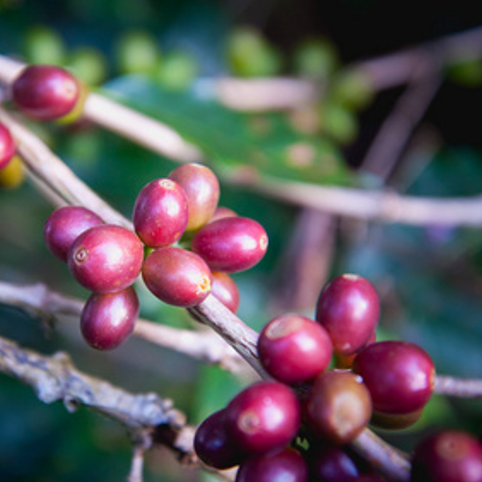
Operator: For my lab report, what is the width of the coffee cherry @ (x=395, y=376)? Answer in a sentence.
Robot: The coffee cherry @ (x=395, y=376) is roughly 13 millimetres across.
Operator: So how far away from us is the coffee cherry @ (x=395, y=376) in this picture? Answer in a sentence.
Robot: The range from the camera to the coffee cherry @ (x=395, y=376) is 103 millimetres.
